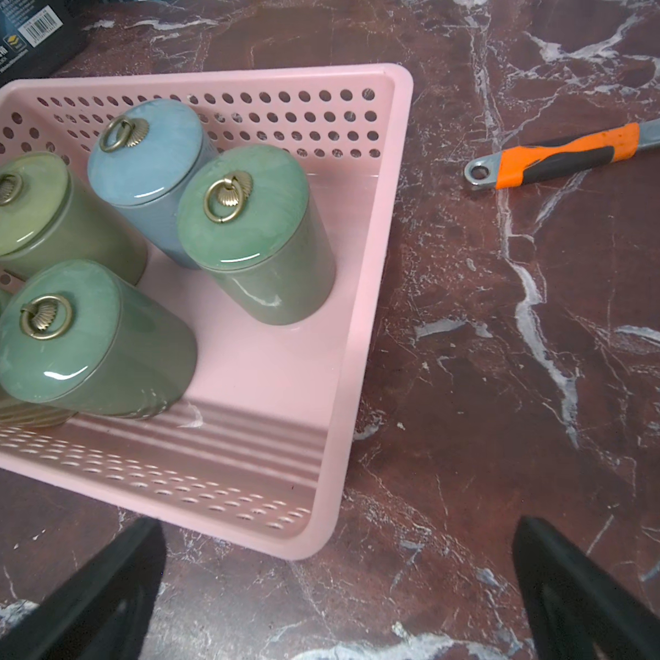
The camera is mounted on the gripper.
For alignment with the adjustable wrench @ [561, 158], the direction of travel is right.
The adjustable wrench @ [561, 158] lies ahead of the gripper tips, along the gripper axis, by 22.3 cm.
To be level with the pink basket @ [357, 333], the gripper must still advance 9.2 cm.
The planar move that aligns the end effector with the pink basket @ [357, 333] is 0.8 cm right and 0.7 cm up.
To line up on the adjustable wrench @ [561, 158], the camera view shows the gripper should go up.
